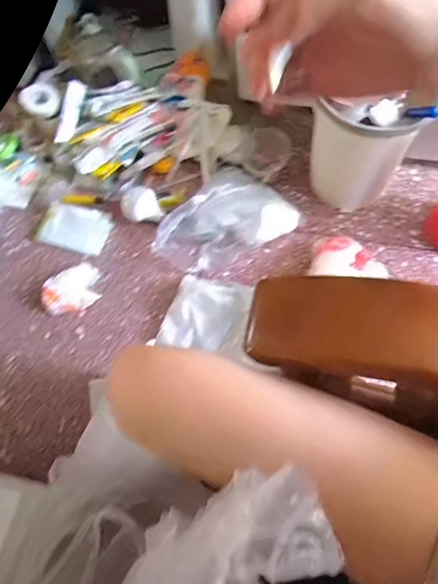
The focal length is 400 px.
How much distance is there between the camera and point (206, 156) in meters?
1.124

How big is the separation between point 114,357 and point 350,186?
0.770 m

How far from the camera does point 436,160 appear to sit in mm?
1134

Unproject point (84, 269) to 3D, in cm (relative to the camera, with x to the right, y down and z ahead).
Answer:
(-34.1, -5.6, 100.7)

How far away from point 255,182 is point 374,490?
867mm

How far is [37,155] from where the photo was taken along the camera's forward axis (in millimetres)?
1233

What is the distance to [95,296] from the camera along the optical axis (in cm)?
99.6

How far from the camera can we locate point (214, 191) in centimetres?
101.6

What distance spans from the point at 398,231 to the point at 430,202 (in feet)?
0.495

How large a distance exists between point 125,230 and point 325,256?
541 mm

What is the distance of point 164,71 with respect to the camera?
1.392 metres

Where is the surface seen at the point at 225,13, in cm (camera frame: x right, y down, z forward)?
(1.8, -81.8, 116.8)

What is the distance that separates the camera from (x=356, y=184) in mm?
1091

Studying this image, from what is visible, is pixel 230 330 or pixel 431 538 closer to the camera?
pixel 431 538

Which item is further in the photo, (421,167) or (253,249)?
(421,167)

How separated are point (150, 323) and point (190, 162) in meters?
0.528

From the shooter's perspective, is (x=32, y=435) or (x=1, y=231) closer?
(x=32, y=435)

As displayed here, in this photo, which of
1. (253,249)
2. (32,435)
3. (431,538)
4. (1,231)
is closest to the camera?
(431,538)

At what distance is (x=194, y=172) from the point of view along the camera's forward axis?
3.898ft

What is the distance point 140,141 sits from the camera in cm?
116.0

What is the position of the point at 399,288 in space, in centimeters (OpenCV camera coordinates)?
(16.3, -0.3, 35.8)

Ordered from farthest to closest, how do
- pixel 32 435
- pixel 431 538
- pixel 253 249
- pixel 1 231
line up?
pixel 1 231 > pixel 253 249 > pixel 32 435 > pixel 431 538

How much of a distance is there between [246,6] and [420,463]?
382 mm
